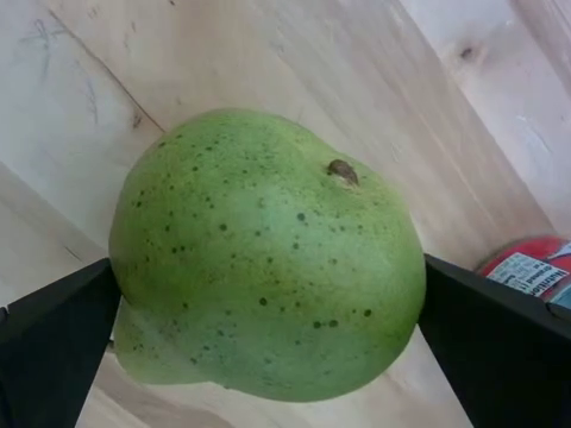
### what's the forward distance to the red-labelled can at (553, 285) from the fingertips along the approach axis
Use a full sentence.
The axial distance from the jaws to the red-labelled can at (553, 285) is 2.0 centimeters.

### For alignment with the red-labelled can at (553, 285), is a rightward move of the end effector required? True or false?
True

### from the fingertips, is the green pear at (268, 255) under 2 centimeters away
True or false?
False

